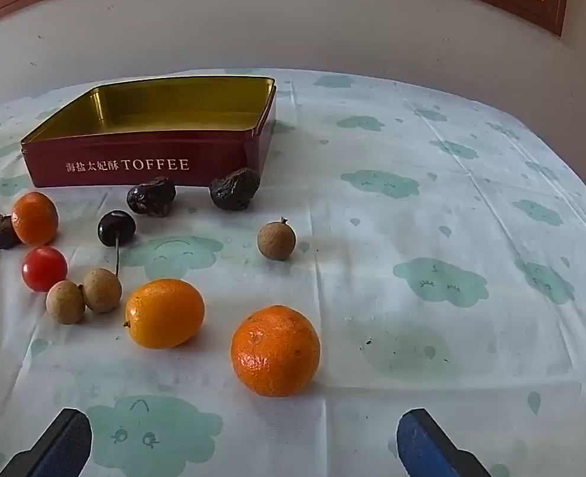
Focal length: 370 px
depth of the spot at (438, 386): 17.3 cm
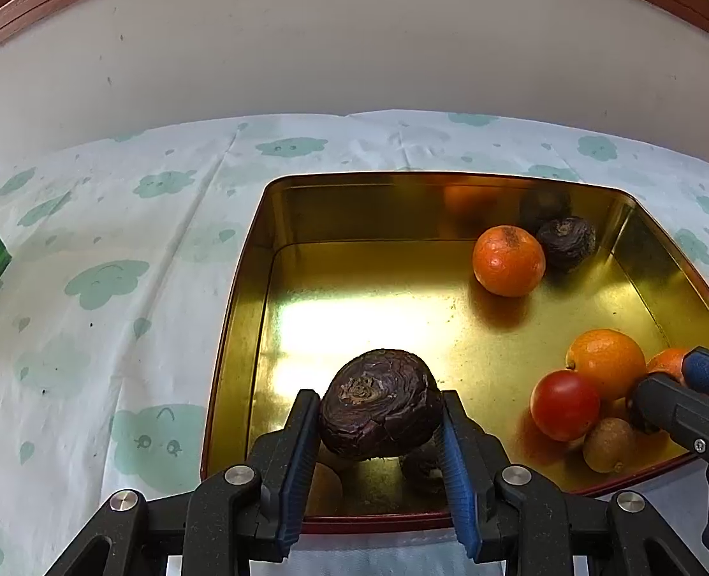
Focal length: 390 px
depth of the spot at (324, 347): 19.0 cm
